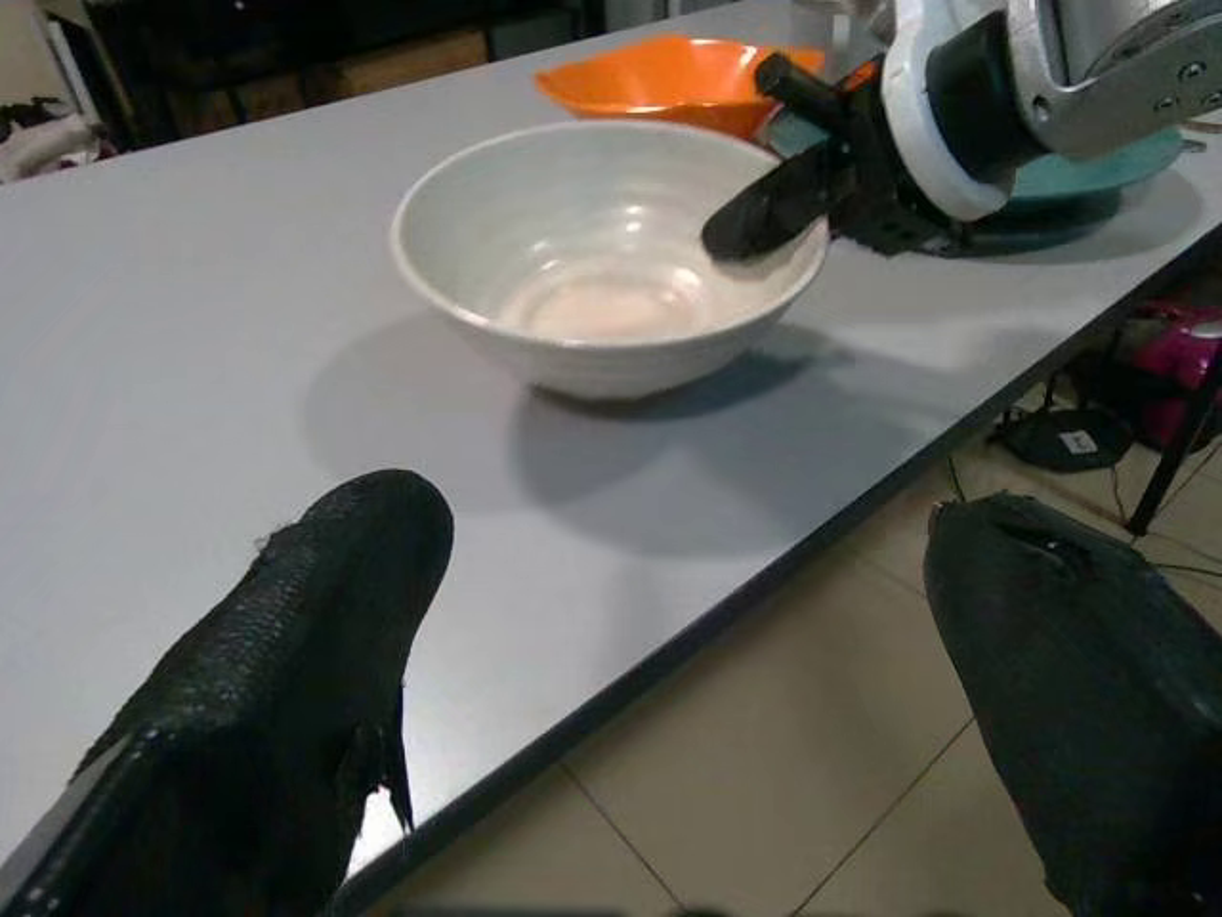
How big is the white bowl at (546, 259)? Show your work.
Real size ≈ 15.3 cm
Edge pixels: (396, 259), (821, 259)
Apparent size = 821 - 396 = 425 px
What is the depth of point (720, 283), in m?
0.342
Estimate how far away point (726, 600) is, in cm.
25.1
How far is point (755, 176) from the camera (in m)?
0.340
